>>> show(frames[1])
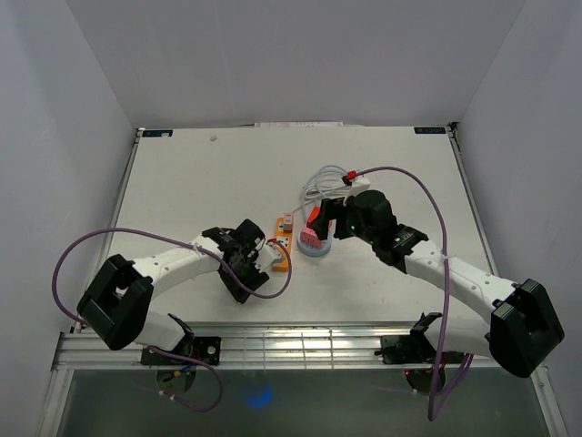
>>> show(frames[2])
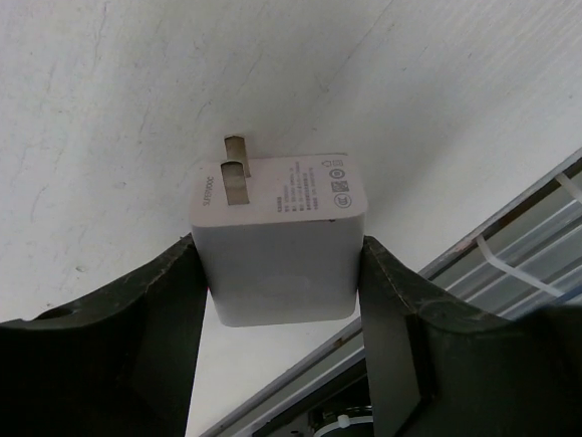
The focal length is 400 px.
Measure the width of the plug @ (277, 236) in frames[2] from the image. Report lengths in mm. I'd estimate 52 millimeters.
